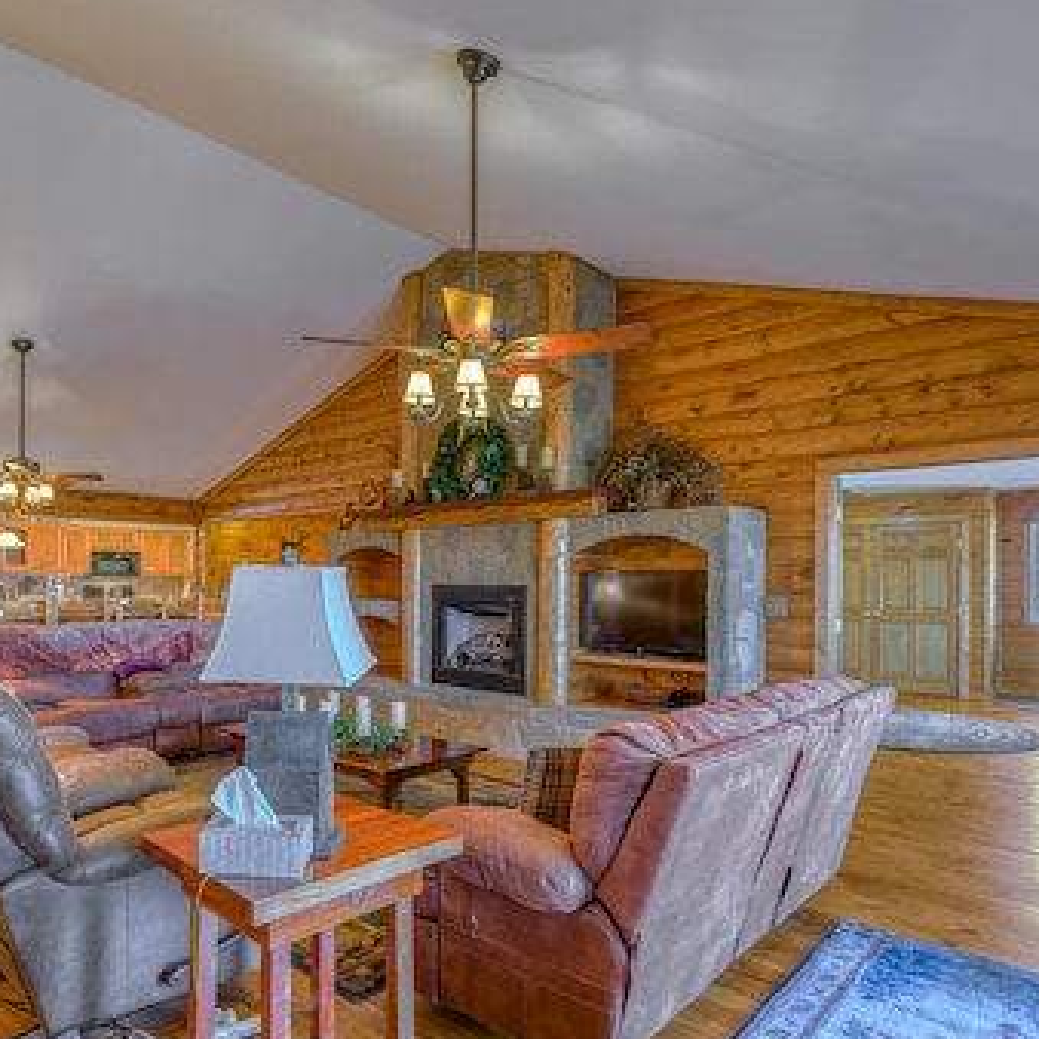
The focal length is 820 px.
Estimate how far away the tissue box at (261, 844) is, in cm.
170.9
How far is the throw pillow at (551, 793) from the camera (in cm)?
238.9
